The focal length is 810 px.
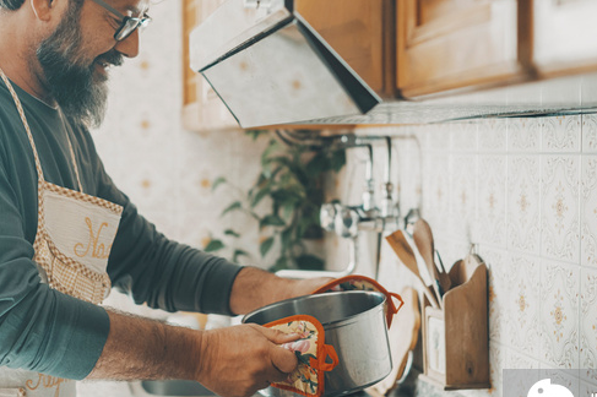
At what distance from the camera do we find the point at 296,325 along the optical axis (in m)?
1.14

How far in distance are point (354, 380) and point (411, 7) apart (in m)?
0.53

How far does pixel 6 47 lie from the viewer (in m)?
1.34

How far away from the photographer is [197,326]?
7.55 ft

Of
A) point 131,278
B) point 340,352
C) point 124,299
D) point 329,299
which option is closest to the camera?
point 340,352

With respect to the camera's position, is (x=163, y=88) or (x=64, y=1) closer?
(x=64, y=1)

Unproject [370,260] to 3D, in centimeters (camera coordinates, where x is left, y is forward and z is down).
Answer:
(-20, 220, 17)

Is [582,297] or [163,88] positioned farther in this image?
[163,88]

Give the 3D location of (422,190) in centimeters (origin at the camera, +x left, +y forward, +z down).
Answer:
(-28, 185, -2)

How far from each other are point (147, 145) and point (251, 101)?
56.2 inches

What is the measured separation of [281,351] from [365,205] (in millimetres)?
934

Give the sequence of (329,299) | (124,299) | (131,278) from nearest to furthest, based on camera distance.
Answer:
1. (329,299)
2. (131,278)
3. (124,299)

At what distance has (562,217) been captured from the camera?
4.14 feet

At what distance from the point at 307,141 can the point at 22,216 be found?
5.11ft

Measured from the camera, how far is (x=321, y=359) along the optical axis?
110 centimetres

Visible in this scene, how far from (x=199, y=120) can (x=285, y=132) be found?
429mm

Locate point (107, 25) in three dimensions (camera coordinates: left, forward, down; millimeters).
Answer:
(316, 1358, -287)

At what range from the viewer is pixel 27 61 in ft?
4.41

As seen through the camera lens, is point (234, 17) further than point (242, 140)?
No

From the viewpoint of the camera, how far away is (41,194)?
4.22 ft

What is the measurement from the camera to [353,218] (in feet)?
6.53

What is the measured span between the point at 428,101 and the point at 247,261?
1.89 m

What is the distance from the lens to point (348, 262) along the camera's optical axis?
2458 mm
